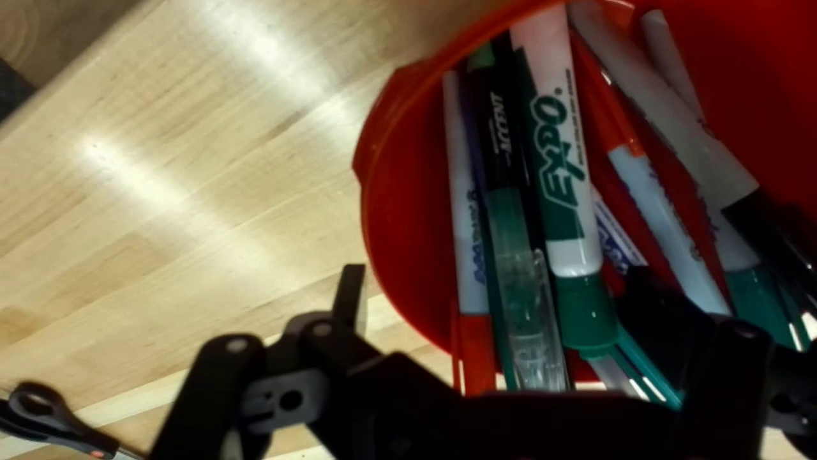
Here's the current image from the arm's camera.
the green cap seen at (588, 321) span across = 1.6 centimetres
object length the green cap seen at (588, 321) = 2.5 centimetres
